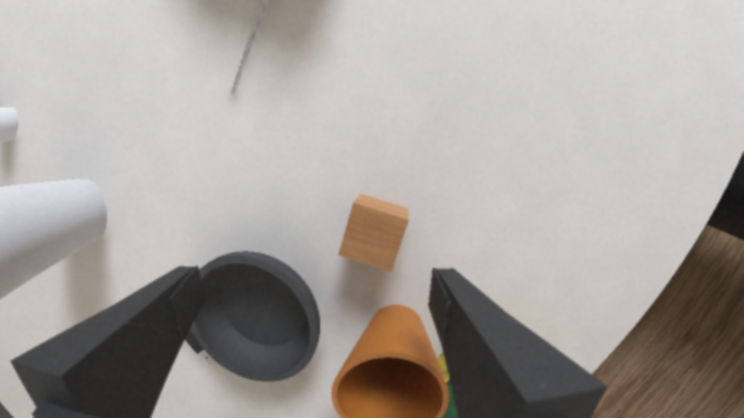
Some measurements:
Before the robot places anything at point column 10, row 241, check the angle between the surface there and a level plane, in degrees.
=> 84
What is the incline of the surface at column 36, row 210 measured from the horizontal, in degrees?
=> 84
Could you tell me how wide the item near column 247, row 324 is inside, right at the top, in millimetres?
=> 76
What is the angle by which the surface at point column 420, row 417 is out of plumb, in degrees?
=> 9
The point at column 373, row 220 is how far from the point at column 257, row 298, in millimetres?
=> 99
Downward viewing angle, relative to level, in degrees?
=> 77
